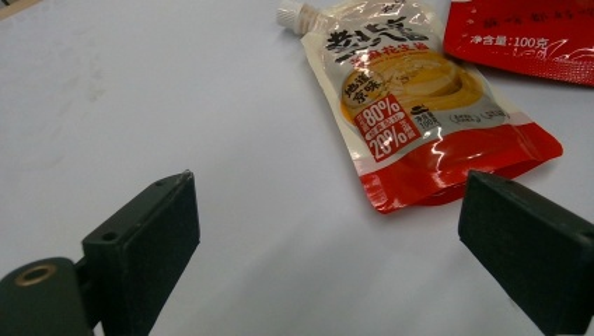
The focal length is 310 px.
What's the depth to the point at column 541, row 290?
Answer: about 6.7 cm
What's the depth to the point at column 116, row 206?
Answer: about 16.4 cm
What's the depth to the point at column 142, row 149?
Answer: about 18.2 cm
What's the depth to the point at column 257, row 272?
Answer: about 13.6 cm
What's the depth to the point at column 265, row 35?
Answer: about 22.3 cm
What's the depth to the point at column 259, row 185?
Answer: about 15.8 cm
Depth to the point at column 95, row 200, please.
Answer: about 16.8 cm
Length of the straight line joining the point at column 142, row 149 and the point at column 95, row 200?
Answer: about 3.8 cm
